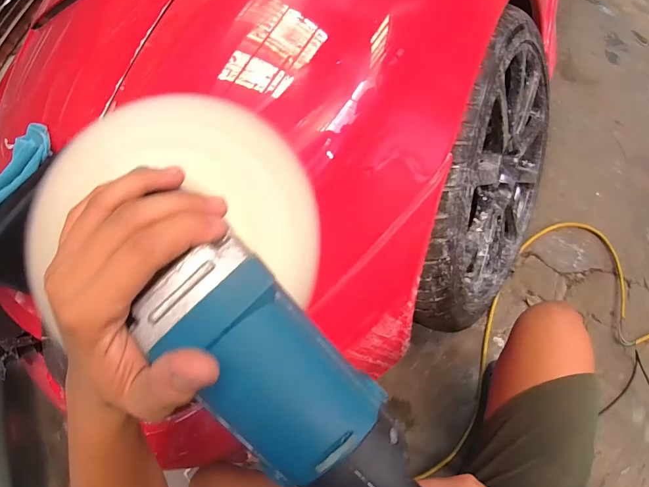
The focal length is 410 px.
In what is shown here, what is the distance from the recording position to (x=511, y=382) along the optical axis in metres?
0.462

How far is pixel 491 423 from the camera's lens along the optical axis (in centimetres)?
46.8

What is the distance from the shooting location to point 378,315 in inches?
19.59

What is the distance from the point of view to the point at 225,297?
196mm

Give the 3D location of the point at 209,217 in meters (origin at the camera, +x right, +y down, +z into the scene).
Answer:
(-0.058, -0.014, 0.200)

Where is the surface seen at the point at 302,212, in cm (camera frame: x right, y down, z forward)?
(-1.8, -2.6, 33.1)

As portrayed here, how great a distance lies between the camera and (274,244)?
314mm

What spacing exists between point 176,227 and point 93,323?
0.061 metres

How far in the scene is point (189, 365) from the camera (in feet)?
0.488

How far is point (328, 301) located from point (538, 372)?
0.281 m

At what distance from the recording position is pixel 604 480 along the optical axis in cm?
64.7

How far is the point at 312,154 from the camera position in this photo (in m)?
0.438

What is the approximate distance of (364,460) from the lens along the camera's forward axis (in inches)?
8.07

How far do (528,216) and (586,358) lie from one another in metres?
0.589

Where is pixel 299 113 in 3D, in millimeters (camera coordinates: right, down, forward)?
(-26, -149, 448)
